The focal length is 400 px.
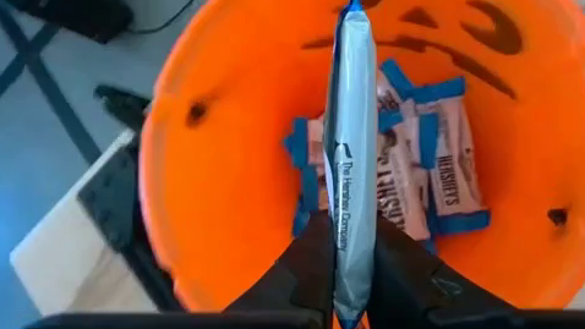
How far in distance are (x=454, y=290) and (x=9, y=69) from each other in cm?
189.3

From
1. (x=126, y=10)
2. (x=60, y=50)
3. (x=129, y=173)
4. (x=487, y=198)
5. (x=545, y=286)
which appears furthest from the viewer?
(x=60, y=50)

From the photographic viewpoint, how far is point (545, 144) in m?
0.164

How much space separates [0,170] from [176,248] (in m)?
1.735

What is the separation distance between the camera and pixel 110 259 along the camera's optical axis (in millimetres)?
340

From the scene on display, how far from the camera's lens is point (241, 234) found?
21.3 centimetres

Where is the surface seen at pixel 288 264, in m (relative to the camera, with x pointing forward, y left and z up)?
(0.074, 0.001, -0.019)

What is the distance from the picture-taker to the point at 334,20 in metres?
0.209

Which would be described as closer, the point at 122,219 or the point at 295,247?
the point at 295,247

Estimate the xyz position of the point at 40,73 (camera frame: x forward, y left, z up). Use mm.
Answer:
(1496, 927, 335)

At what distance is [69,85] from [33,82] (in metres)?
0.170

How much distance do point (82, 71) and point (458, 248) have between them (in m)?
1.515

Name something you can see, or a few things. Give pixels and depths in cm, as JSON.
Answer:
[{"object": "orange bucket", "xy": [223, 120], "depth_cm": 21.2}, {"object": "blue-and-white candy packet", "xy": [351, 120], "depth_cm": 9.0}]

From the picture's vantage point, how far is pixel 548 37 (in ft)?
0.455

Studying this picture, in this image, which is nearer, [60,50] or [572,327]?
[572,327]

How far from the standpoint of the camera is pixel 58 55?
147.2cm

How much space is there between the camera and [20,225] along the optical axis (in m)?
1.506

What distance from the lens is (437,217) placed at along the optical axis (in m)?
0.248
